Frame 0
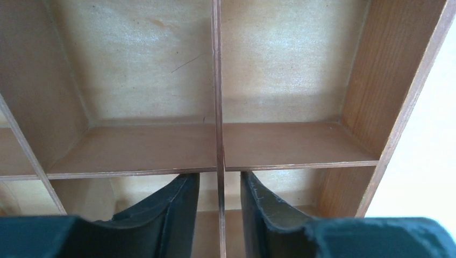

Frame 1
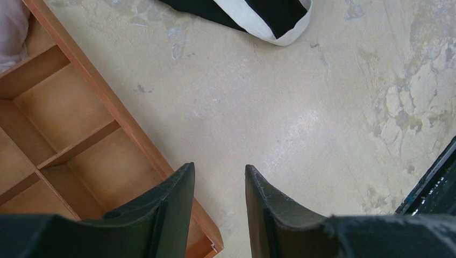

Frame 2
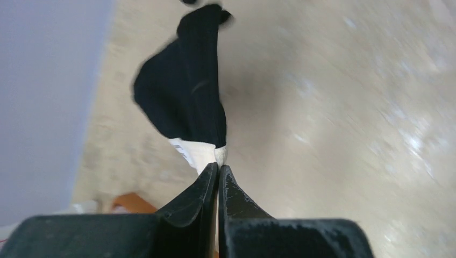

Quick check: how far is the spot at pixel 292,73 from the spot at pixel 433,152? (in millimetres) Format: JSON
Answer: {"estimate_mm": 219}
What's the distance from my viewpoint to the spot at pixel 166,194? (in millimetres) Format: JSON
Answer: {"estimate_mm": 448}
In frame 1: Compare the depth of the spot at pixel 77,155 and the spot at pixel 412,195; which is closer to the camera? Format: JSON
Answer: {"estimate": "spot at pixel 77,155"}
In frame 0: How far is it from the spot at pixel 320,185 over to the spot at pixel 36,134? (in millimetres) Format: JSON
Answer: {"estimate_mm": 185}
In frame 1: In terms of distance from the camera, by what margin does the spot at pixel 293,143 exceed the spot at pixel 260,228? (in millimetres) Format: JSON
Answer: {"estimate_mm": 230}
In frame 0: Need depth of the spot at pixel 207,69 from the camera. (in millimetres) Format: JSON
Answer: {"estimate_mm": 133}
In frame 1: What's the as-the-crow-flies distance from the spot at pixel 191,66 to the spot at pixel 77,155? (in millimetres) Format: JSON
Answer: {"estimate_mm": 164}
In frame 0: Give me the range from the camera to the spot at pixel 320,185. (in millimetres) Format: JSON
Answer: {"estimate_mm": 186}
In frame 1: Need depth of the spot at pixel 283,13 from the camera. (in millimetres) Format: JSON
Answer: {"estimate_mm": 291}
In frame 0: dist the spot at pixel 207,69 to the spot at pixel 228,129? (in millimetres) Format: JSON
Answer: {"estimate_mm": 38}
